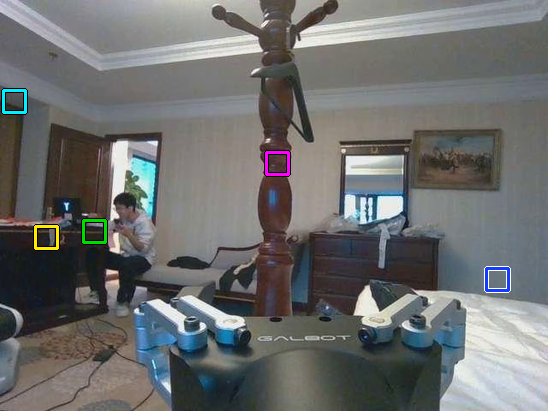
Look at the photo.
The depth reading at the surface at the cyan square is 4.0 m.
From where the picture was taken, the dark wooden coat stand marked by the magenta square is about 0.8 m away.
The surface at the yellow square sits 2.6 m from the camera.
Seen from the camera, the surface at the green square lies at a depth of 3.1 m.
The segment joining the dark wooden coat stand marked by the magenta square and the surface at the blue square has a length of 3.3 m.
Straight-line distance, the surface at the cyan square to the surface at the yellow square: 2.5 m.
